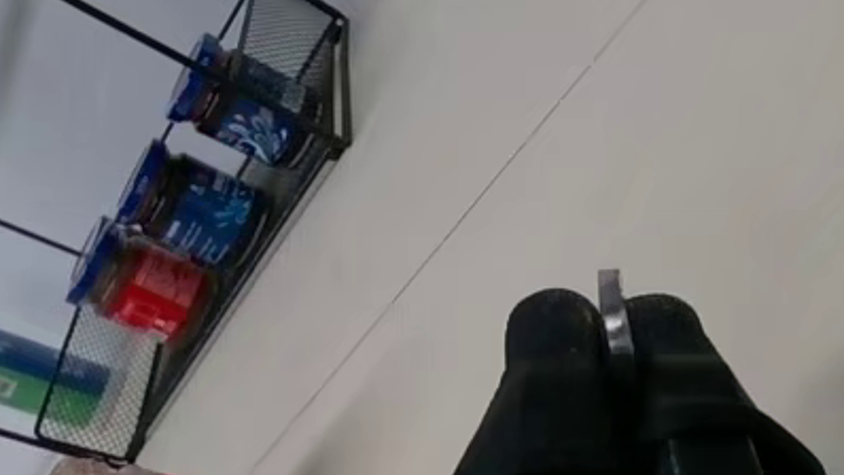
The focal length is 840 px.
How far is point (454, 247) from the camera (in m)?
0.293
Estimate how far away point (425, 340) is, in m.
0.282
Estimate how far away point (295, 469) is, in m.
0.323
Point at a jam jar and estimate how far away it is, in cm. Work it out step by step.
Pixel: (198, 210)
Edges: (172, 249), (211, 167)
Size in pixels = sqrt((211 - 172)**2 + (249 - 167)**2) = 91 px
Real size ~ 5.6 cm
Depth = focal length * real size / size in pixels = 840 * 5.6 / 91 = 51.7 cm
